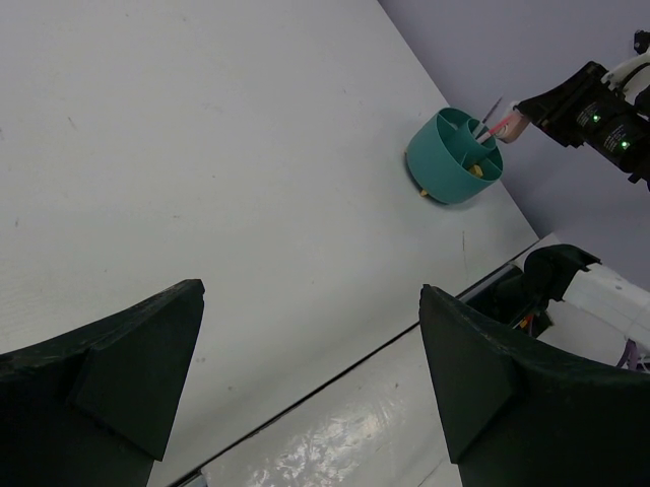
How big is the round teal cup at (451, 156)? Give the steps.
True size ≈ 13.6 cm
Opposite edges: (423, 127), (482, 189)
Size in the image = √((482 − 423)² + (189 − 127)²) = 86 px
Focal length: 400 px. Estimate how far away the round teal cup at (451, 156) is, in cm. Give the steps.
Depth = focal length × true size / size in the image = 400 × 13.6 / 86 = 63.3 cm
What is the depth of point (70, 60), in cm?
46.4
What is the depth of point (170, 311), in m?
0.12
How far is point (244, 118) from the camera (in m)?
0.56
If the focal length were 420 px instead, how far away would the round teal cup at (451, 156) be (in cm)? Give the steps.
Depth = focal length × true size / size in the image = 420 × 13.6 / 86 = 66.4 cm
